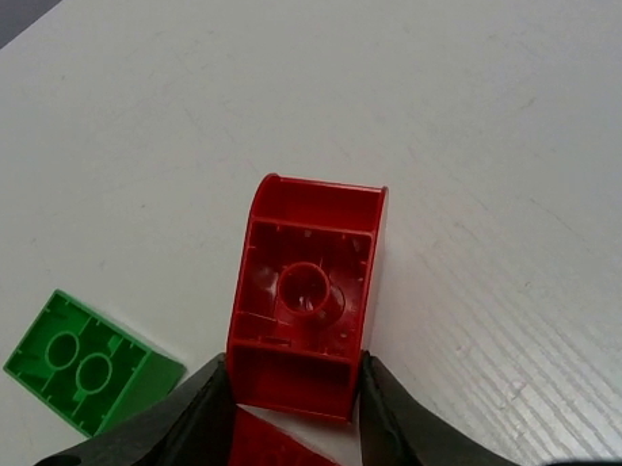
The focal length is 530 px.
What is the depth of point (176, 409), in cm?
10.2
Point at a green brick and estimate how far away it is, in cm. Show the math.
Position in the image: (86, 369)
Edges: (63, 416), (120, 329)
Size in pixels = sqrt((120 - 63)^2 + (416 - 329)^2) = 104 px
Actual size ≈ 3.1 cm
Depth = focal length * actual size / size in pixels = 530 * 3.1 / 104 = 15.8 cm
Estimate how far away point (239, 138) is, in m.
0.204
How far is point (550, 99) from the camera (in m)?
0.171
